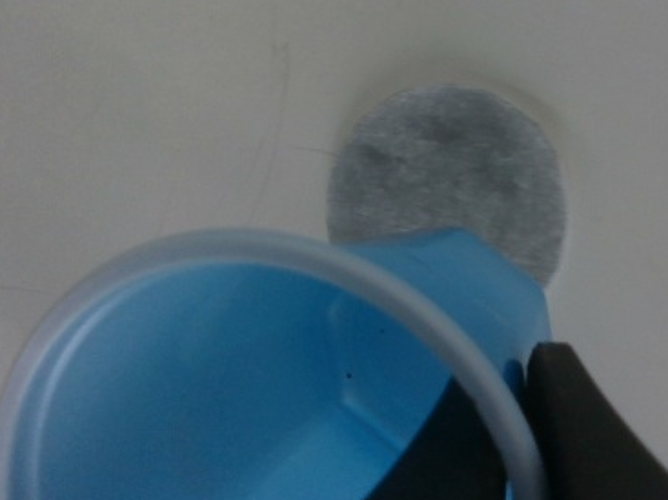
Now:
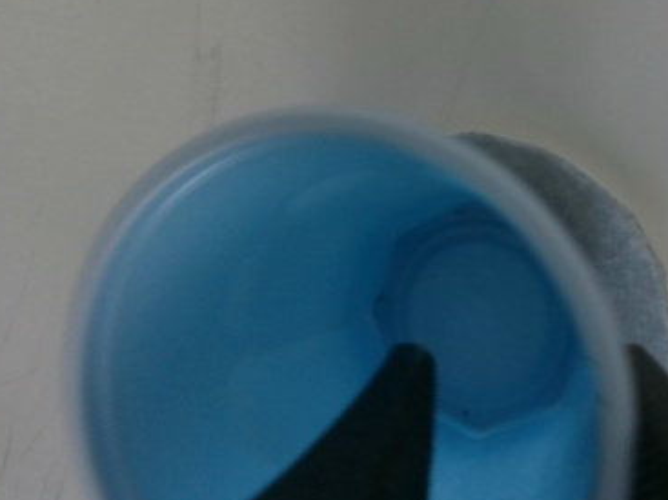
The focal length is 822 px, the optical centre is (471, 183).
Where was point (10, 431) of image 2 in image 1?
hidden
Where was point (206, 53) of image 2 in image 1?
[292, 48]
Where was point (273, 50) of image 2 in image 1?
[334, 43]
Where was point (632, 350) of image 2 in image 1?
on the gripper
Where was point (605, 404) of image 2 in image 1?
on the gripper
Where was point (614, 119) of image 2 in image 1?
[535, 71]
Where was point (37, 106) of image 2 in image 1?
[186, 87]
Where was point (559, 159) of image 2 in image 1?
[504, 96]
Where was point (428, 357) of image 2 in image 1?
on the gripper
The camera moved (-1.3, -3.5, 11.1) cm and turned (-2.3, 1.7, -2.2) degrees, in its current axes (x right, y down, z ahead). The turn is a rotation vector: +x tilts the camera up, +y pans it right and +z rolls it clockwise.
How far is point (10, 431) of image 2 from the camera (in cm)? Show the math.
In image 1: hidden, so can't triangulate
Depth ≈ 19.7 cm
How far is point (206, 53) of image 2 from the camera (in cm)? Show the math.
In image 1: (292, 48)
Lens distortion: small
With the camera's turn undone = (292, 48) rotated by (2.3, -1.7, 2.2) degrees = (271, 5)
Disparity in x = 271 − 206 = 65 px
Pixels from centre = 271 − 471 = -200 px
Depth = (focal length × move right − pixels from centre × move ahead) / disparity = (822 × (-1.3) − (-200) × 11.1) / 65 = (-1068.6 − (-2220)) / 65 = 1151.4 / 65 = 17.7 cm
